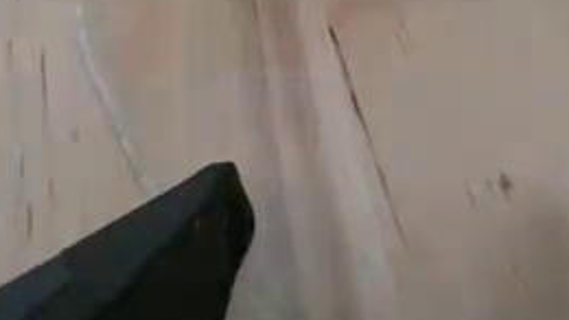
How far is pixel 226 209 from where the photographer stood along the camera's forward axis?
0.103 m

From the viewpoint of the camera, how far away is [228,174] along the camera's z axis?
4.18 inches

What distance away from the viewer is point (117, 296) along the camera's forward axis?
0.070 meters

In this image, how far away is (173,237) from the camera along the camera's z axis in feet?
0.273
